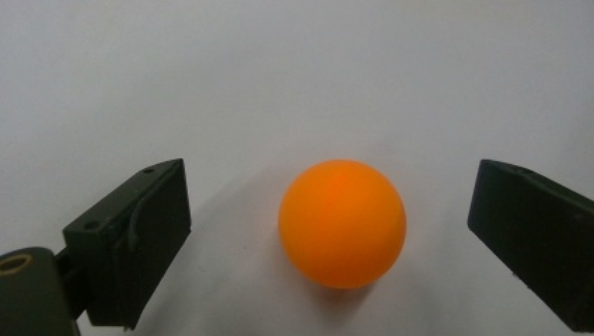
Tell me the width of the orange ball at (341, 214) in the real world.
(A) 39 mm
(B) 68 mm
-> A
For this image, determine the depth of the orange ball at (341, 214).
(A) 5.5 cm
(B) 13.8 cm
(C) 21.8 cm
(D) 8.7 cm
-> D
